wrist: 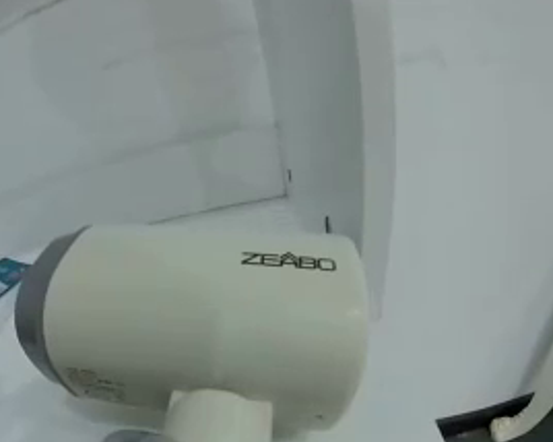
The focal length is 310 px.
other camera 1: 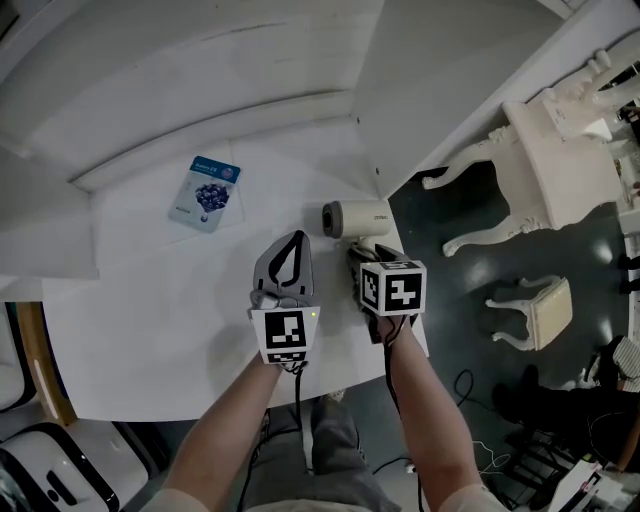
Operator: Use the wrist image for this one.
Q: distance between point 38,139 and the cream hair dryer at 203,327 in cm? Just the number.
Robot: 37
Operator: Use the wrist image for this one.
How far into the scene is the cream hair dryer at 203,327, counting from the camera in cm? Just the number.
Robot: 9
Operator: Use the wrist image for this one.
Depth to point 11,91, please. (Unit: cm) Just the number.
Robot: 29
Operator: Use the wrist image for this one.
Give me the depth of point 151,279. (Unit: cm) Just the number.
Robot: 9
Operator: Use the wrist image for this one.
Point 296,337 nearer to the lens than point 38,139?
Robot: yes
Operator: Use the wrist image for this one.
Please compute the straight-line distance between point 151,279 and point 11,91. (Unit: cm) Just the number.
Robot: 37
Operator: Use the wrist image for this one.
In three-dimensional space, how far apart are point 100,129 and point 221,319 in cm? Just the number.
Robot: 33
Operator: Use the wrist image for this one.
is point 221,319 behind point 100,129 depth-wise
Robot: no
